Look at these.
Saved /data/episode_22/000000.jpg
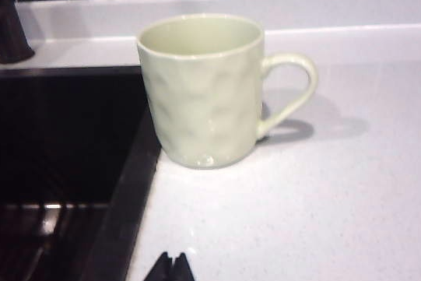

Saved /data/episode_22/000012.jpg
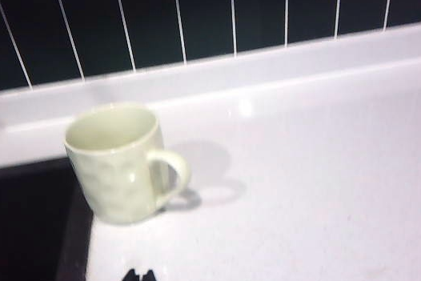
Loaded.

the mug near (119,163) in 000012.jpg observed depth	12.0 inches
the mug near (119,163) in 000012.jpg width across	3.4 inches
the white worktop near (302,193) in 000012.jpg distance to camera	14.0 inches
